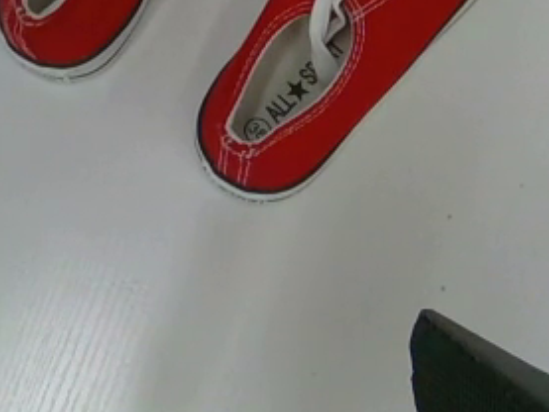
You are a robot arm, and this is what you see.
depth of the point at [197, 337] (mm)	364
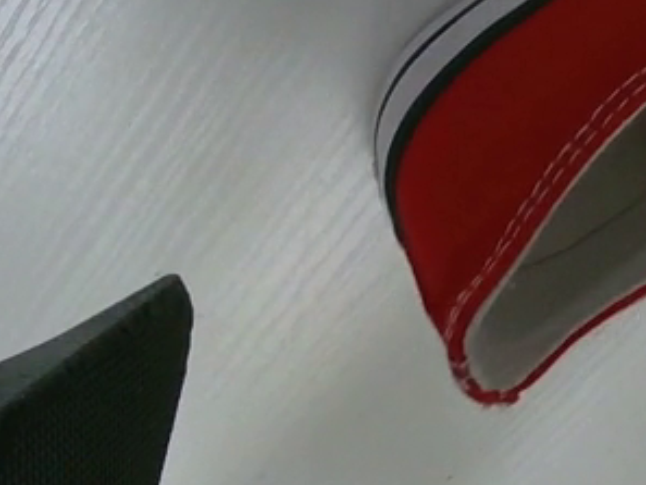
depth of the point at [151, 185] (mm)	205
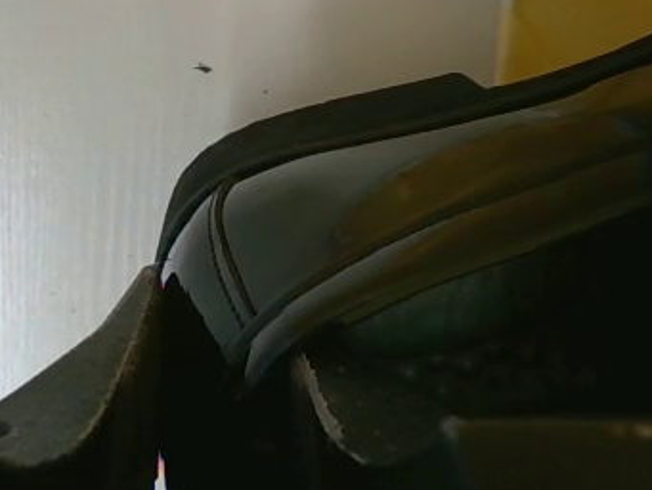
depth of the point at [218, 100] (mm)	233
